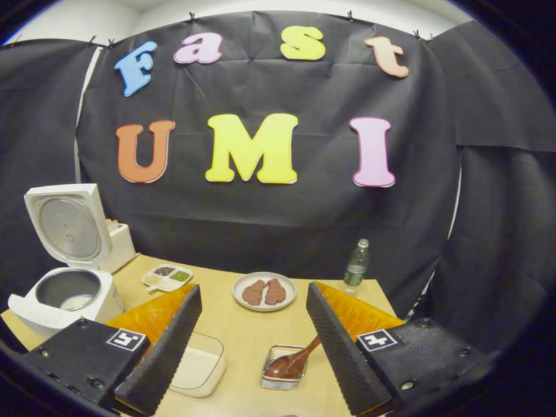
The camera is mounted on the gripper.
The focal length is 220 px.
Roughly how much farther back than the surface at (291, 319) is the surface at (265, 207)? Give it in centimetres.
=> 29.4
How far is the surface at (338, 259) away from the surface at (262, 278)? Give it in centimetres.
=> 33.2
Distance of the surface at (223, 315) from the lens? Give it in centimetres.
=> 51.8
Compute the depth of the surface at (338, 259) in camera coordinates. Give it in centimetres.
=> 83.9
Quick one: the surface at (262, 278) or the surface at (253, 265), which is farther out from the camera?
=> surface at (253, 265)
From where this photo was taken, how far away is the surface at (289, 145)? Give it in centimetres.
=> 78.0
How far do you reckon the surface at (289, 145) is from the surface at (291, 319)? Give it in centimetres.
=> 67.3
